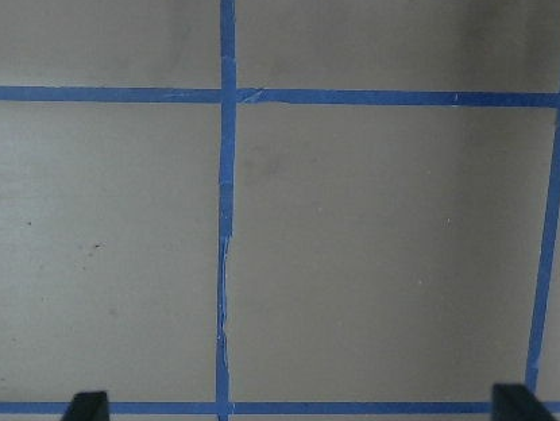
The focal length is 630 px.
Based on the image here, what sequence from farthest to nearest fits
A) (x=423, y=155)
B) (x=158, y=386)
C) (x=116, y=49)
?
(x=158, y=386) → (x=423, y=155) → (x=116, y=49)

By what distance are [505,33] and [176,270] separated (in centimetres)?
28.5

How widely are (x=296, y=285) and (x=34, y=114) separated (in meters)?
0.22

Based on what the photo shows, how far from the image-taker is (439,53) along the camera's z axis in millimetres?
430

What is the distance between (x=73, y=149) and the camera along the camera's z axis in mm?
431

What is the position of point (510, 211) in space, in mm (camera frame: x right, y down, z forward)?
(166, 0, 463)

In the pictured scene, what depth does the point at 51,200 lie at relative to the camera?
1.440ft

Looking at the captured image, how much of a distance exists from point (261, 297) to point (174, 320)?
67 millimetres

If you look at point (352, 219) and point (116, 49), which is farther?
point (352, 219)

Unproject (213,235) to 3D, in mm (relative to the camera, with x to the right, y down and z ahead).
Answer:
(-48, 18, 454)

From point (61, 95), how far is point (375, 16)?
0.22 meters

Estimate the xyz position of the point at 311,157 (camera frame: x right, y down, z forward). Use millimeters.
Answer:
(22, -38, 443)

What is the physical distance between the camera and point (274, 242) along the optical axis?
458 millimetres

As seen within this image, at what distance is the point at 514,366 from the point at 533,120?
190 mm

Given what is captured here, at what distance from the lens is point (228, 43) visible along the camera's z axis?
420 millimetres

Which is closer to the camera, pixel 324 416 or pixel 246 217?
pixel 246 217

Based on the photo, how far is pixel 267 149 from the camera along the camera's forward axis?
17.33 inches

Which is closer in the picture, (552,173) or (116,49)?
(116,49)

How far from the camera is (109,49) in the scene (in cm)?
41.5

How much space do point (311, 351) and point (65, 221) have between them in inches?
8.11

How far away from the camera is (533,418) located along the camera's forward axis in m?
0.13

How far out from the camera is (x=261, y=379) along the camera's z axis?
1.598 feet

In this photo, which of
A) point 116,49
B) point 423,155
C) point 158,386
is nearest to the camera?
point 116,49
